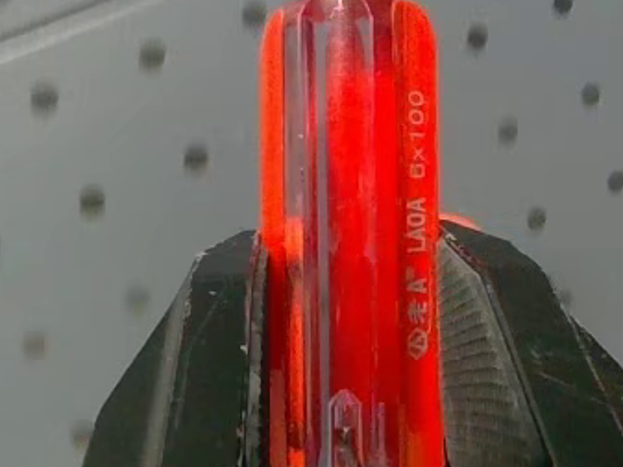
* **depth of the spot at [291, 154]:** 3.7 in
* **farther one between the red-handled screwdriver at [350, 275] and the spot at [60, 231]:** The spot at [60, 231]
* **the spot at [169, 100] vs the spot at [232, 325] nearer:** The spot at [232, 325]
* **the spot at [48, 124] depth (from camera):** 6.0 in
* **camera range to the spot at [498, 35]:** 6.9 in
* **distance the spot at [427, 43] to the spot at [232, 325]:** 1.9 in
* **the spot at [427, 43] depth:** 3.8 in
* **Euclidean the spot at [48, 124]–the red-handled screwdriver at [350, 275]:** 3.6 in
